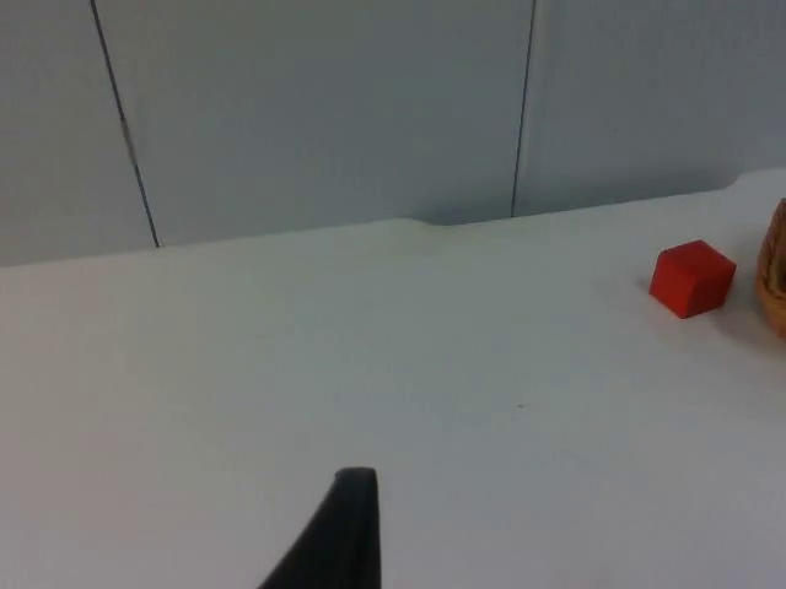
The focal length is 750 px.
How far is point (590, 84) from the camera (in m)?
0.793
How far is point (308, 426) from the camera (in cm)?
60.3
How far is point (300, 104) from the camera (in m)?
0.731
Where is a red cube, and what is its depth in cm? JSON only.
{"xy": [694, 275], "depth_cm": 68.0}
